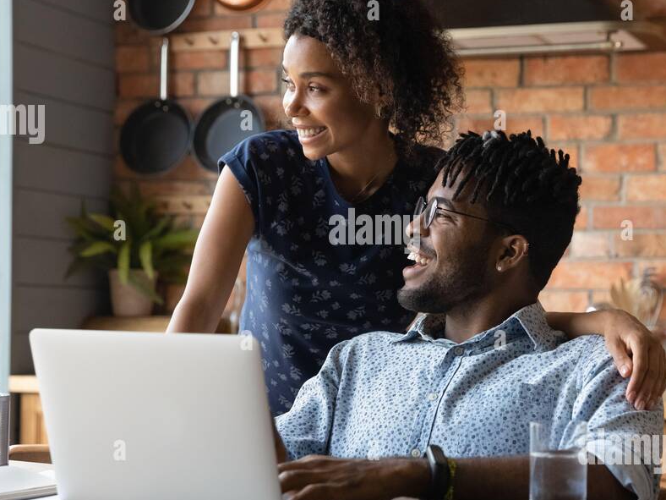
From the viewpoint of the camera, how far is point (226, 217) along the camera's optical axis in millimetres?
2124

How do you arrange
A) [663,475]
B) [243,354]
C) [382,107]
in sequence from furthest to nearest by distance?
[663,475] → [382,107] → [243,354]

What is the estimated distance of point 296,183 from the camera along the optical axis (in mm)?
2215

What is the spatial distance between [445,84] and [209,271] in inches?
24.4

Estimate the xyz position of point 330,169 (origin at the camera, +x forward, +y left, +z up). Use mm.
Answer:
(2247, 5, 148)

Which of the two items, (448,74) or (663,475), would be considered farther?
(663,475)

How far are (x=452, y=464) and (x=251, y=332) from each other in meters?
1.01

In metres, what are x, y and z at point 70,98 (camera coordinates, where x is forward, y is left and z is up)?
(3.81, 0.81, 0.47)

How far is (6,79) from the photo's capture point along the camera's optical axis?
3545mm

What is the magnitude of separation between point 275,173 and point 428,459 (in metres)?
0.91

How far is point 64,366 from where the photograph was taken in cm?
134

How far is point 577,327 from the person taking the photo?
177 cm

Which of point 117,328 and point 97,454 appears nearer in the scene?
point 97,454

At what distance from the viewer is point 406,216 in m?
2.20

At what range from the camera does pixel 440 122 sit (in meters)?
2.34

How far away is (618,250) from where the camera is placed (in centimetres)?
344

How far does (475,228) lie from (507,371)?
23cm

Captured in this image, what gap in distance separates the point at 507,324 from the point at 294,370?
62 centimetres

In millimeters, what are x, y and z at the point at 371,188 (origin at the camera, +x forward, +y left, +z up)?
(2224, -70, 113)

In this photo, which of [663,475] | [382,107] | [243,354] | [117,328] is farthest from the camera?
[117,328]

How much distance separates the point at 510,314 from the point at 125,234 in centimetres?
221

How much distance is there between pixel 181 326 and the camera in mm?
1973

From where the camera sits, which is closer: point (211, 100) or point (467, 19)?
point (467, 19)
